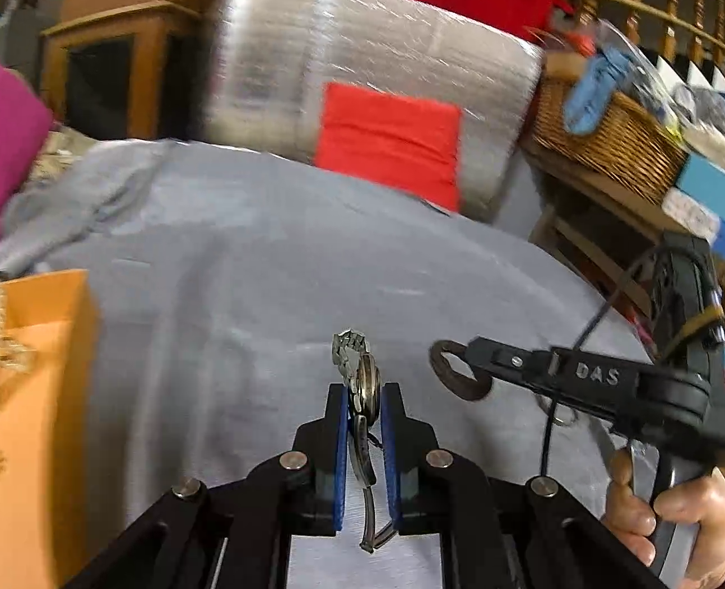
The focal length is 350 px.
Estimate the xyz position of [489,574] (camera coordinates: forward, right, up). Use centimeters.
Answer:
(3.9, 2.1, -4.4)

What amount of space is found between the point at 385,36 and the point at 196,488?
107.7cm

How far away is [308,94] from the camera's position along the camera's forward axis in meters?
0.88

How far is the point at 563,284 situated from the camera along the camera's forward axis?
620 millimetres

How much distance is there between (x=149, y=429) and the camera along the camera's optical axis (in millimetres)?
205

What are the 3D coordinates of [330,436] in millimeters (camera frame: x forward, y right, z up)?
(84, -8, -37)

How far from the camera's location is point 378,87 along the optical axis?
882mm

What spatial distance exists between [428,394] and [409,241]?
1.136 feet

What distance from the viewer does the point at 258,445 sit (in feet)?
0.78

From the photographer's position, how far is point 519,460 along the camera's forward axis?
266 millimetres

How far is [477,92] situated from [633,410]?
1.06 metres

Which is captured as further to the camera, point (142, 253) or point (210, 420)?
point (142, 253)

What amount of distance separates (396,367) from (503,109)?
95.5 centimetres

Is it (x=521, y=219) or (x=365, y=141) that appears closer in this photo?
(x=365, y=141)

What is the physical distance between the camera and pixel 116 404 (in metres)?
0.22

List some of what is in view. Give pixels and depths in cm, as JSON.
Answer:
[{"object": "grey-covered bed", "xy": [247, 268], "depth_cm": 43.5}]

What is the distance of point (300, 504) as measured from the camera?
0.06 meters

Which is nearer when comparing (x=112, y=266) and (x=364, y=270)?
(x=112, y=266)
